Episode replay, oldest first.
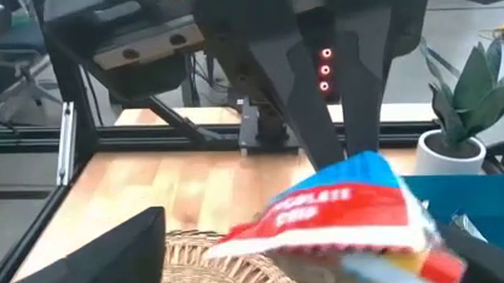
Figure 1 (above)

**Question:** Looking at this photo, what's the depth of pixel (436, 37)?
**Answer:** 404.3 centimeters

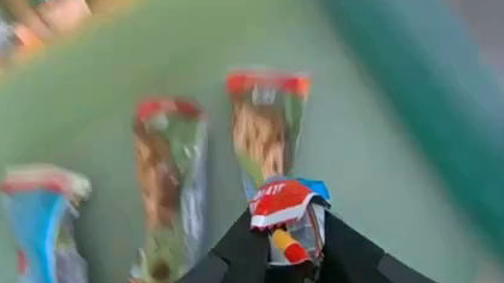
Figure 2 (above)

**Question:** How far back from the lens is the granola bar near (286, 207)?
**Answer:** 8.9 centimeters

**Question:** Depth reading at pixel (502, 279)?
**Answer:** 19.0 centimeters

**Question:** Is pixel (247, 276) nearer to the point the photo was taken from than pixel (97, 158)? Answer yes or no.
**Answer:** yes

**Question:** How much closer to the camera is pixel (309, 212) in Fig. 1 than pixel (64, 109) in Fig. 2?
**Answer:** 11.7 centimeters

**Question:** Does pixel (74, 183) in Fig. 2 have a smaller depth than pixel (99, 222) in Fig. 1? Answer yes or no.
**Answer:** yes

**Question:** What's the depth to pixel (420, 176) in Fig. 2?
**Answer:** 20.0 centimeters

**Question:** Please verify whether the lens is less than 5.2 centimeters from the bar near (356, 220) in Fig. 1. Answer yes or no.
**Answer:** no

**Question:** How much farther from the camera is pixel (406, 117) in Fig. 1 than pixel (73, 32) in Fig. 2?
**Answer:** 63.0 centimeters

